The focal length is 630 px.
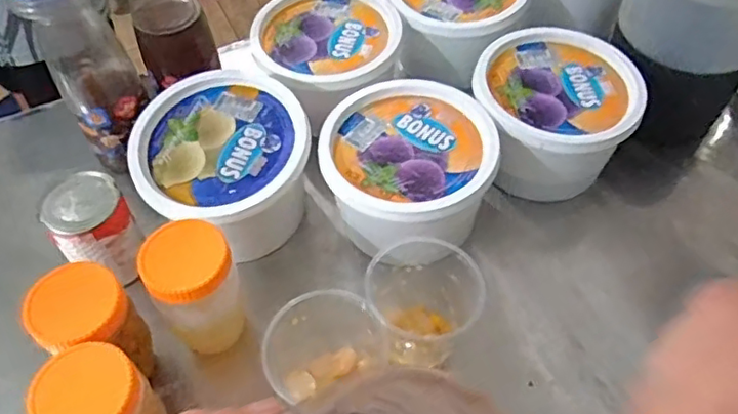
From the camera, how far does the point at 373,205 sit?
57.2 centimetres

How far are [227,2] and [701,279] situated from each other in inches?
88.48

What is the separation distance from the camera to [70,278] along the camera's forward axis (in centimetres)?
49.0

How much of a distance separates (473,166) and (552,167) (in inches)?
4.09

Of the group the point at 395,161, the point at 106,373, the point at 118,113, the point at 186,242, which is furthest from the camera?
the point at 118,113

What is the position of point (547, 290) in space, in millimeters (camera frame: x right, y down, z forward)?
(189, 88, 660)

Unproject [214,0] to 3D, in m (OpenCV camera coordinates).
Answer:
(-0.617, -0.827, 2.503)

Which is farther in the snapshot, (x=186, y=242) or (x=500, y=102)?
(x=500, y=102)

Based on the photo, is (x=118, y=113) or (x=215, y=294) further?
(x=118, y=113)

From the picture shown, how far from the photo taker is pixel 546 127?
63.0 centimetres

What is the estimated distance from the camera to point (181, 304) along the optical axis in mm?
506

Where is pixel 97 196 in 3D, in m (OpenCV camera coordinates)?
(-0.257, -0.010, 0.593)

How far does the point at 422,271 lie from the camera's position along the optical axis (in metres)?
0.546

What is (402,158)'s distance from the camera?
23.94 inches

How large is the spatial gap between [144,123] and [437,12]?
364 millimetres

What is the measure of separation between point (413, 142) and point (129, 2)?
0.310 m

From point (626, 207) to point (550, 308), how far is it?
16.5cm

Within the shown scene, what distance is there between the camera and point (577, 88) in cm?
66.6

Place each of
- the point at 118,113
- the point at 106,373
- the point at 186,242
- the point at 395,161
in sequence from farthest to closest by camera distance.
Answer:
1. the point at 118,113
2. the point at 395,161
3. the point at 186,242
4. the point at 106,373

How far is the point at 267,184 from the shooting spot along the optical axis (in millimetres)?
581

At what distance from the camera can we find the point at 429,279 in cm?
54.5

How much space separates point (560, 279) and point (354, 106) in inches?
11.24

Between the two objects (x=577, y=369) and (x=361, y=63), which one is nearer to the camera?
(x=577, y=369)
